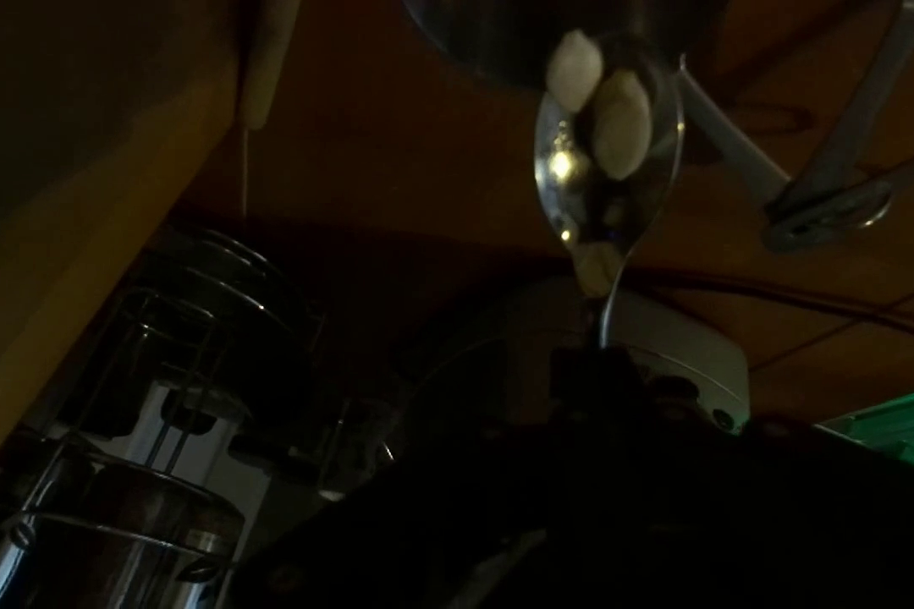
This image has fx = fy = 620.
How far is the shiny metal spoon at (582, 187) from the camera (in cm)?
14.5
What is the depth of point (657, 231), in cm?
28.8
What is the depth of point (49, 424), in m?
0.392
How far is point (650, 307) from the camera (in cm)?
31.6
